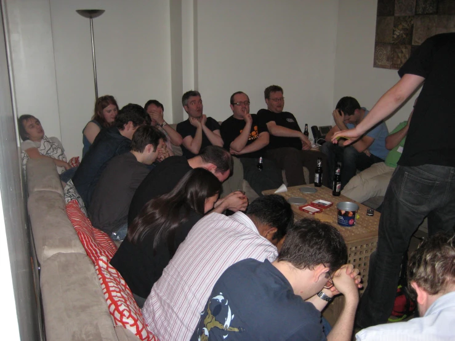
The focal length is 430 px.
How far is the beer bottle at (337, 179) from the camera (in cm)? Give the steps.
Edges: (338, 162), (336, 196)
Real span: about 25.2 cm
Apparent span = sqrt((338 - 336)^2 + (196 - 162)^2) = 34 px
Depth = focal length * real span / apparent span = 430 * 25.2 / 34 = 318.7 cm
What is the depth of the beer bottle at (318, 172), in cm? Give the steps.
Edges: (319, 158), (317, 186)
Real span: about 22.9 cm
Apparent span = sqrt((319 - 317)^2 + (186 - 158)^2) = 28 px
Depth = focal length * real span / apparent span = 430 * 22.9 / 28 = 351.7 cm
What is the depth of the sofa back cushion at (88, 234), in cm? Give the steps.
Edges: (66, 204), (113, 256)
Real span: about 36.8 cm
Apparent span = sqrt((113 - 66)^2 + (256 - 204)^2) = 70 px
Depth = focal length * real span / apparent span = 430 * 36.8 / 70 = 226.1 cm
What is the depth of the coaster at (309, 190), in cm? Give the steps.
Edges: (299, 189), (317, 189)
Real span: about 13.7 cm
Apparent span = 317 - 299 = 18 px
Depth = focal length * real span / apparent span = 430 * 13.7 / 18 = 327.3 cm
